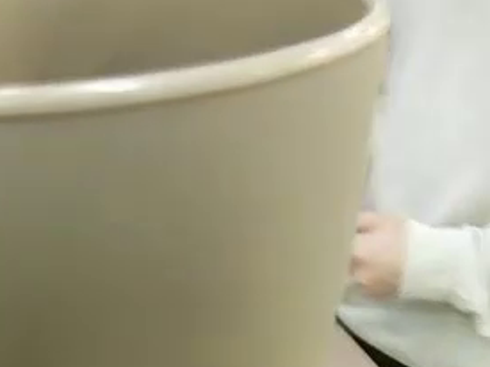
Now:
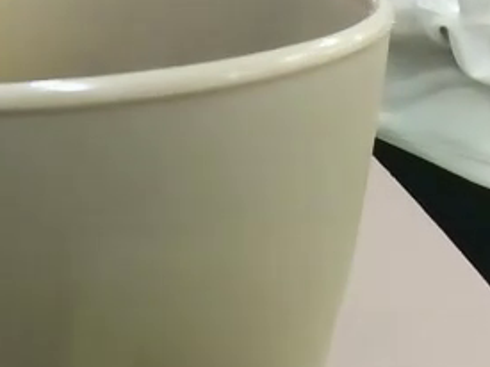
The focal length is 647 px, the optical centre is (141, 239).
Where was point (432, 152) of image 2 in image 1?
out of view
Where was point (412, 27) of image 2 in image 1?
[445, 299]
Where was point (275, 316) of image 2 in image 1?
on the gripper
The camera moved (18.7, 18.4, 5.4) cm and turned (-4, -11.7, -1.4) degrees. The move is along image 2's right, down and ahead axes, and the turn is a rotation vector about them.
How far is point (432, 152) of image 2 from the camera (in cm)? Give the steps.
Same point in image 1: out of view, so can't triangulate
Depth by eye ≈ 51.1 cm
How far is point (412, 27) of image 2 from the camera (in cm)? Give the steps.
Same point in image 1: (445, 299)
Lens distortion: too large to triangulate
Depth by eye ≈ 43.2 cm
